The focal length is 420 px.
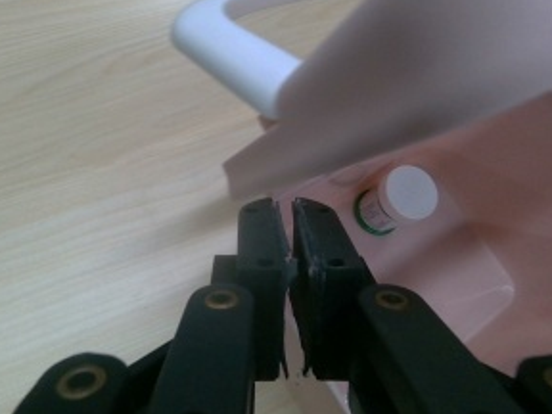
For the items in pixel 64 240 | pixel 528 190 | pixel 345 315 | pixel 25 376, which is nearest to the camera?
pixel 345 315

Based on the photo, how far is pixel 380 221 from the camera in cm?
32.4

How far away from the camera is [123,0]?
36.3cm

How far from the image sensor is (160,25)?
36.3 cm

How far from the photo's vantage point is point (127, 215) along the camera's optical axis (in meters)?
0.306

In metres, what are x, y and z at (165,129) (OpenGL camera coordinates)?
(-0.090, 0.063, -0.334)

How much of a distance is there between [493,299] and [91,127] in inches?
13.95

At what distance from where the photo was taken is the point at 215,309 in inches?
2.74

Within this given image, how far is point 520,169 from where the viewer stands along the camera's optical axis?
310 millimetres

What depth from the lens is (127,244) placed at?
0.300 meters

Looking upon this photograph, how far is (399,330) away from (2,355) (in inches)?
11.38

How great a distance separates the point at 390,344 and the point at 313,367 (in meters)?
0.024

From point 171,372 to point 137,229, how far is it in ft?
0.869

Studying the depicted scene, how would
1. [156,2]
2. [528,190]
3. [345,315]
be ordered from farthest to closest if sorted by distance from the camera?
[156,2]
[528,190]
[345,315]

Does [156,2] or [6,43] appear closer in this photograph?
[6,43]

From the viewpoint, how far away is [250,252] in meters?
0.085

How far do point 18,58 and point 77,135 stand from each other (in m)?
0.086

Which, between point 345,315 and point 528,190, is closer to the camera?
point 345,315

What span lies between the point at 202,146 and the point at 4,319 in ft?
0.620

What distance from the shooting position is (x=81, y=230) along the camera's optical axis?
0.295m

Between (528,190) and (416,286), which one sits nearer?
(528,190)

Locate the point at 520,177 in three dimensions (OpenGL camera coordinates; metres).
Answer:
(0.176, 0.021, -0.313)

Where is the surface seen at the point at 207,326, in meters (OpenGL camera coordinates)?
(-0.011, -0.019, -0.065)
